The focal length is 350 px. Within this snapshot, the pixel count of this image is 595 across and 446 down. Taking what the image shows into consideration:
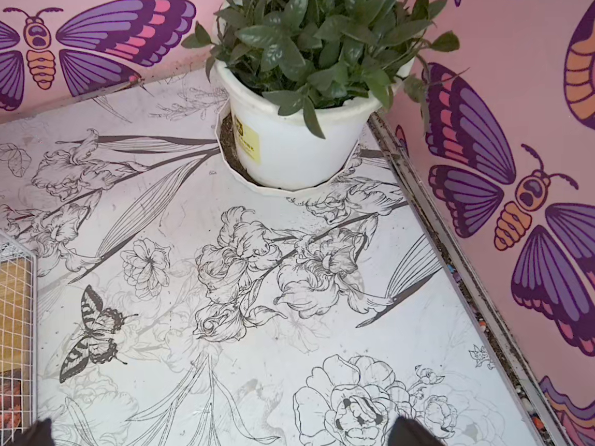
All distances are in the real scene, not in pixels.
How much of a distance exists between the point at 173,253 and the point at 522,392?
382mm

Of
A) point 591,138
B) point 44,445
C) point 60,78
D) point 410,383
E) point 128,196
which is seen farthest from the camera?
point 60,78

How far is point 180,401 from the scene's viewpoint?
0.992ft

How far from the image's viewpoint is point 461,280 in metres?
0.445

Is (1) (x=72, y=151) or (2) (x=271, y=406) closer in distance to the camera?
(2) (x=271, y=406)

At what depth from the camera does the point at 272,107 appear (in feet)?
0.892

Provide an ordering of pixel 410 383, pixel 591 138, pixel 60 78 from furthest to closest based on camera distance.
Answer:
pixel 60 78 → pixel 410 383 → pixel 591 138

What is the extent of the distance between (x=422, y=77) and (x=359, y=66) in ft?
0.713

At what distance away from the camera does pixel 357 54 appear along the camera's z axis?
0.823 feet

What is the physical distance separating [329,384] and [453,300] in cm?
14.8

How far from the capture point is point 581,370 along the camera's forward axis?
1.175ft

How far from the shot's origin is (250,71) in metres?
0.297

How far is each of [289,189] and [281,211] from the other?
2.5cm

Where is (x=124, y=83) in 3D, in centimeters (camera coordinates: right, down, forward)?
(-24.6, -18.5, 46.4)

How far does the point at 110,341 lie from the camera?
314 millimetres

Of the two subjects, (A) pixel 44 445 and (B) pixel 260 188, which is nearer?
(A) pixel 44 445

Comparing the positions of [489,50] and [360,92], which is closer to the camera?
[360,92]

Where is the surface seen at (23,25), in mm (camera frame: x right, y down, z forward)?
(-319, -218, 361)

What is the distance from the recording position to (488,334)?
1.384ft

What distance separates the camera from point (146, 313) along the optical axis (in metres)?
0.331

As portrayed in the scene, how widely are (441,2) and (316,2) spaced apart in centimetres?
11.0

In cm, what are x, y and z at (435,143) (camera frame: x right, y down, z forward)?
(15.0, -8.3, 45.0)

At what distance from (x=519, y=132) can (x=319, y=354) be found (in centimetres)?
25.0
